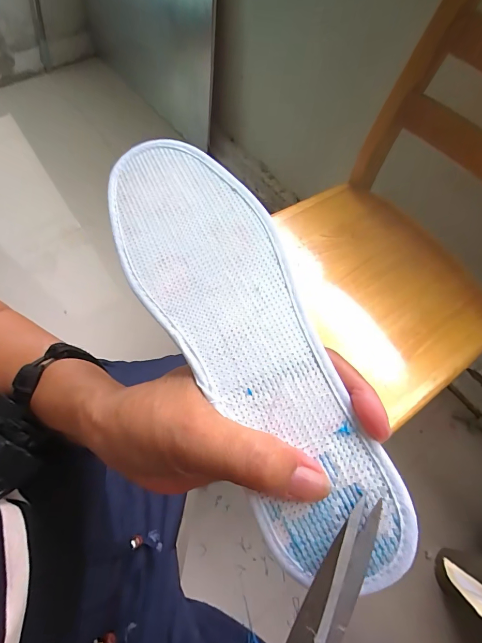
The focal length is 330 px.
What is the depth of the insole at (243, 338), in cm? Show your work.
Edges: (143, 141), (371, 591)
Real size: about 24.6 cm
Apparent size = sqrt((371 - 143)^2 + (591 - 141)^2) = 504 px
Distance from the camera = focal length * real size / apparent size = 330 * 24.6 / 504 = 16.1 cm
